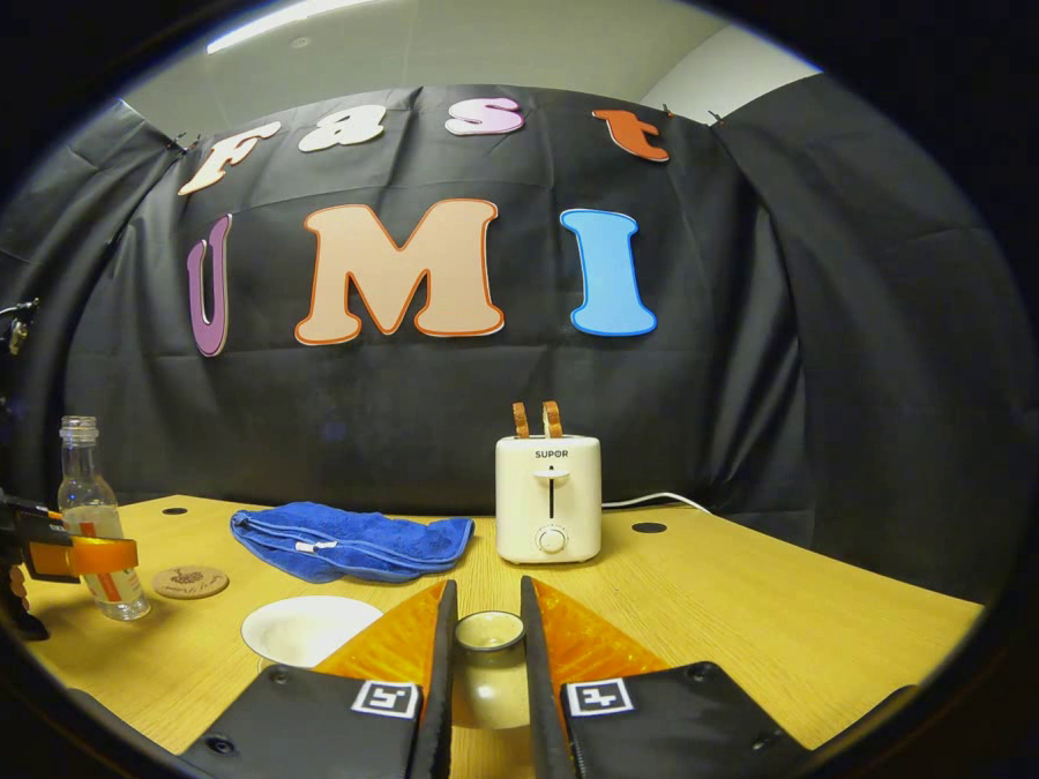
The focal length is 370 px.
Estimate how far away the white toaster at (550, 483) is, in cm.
46.9
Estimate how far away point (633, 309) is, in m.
0.68
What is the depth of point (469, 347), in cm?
67.9
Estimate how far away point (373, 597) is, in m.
0.35
